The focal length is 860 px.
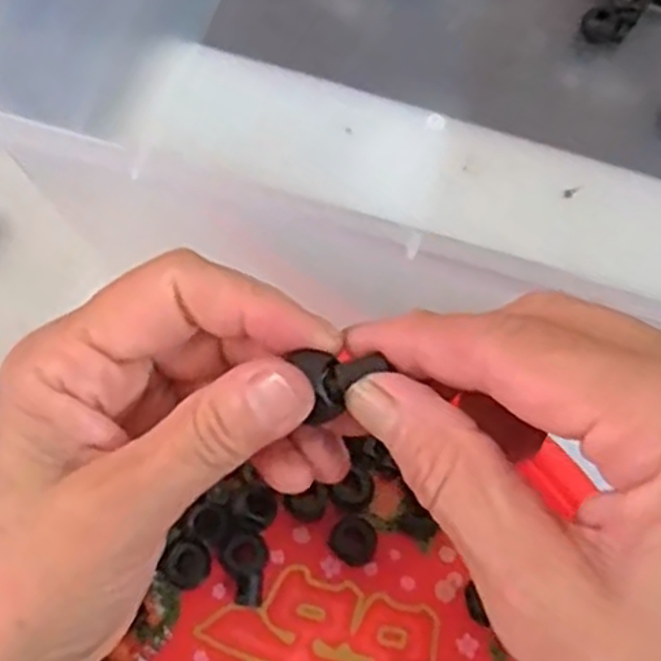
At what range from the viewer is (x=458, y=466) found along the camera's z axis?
181 mm

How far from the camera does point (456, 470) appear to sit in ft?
0.591

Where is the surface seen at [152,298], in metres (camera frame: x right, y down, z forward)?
(-0.044, -0.008, 0.208)

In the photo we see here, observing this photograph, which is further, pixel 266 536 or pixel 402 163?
pixel 402 163

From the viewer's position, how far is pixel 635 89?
429 millimetres

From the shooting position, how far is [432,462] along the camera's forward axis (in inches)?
7.18

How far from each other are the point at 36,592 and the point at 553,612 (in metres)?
0.114

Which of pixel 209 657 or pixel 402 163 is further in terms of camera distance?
pixel 402 163

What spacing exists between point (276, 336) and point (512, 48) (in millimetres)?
285

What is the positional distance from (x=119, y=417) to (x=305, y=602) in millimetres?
143

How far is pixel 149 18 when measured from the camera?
36.6 cm

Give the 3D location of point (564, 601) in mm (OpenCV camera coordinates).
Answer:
(43, 49, 163)

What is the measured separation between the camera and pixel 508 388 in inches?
6.98

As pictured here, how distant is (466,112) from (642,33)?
11.2 centimetres

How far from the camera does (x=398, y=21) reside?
436 mm

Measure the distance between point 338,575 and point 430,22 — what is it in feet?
0.909

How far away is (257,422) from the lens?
202mm

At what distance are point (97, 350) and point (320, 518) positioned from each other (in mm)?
155

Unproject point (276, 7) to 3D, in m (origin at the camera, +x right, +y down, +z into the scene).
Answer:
(-0.028, -0.166, 0.429)

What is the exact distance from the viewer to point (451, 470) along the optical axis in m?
0.181
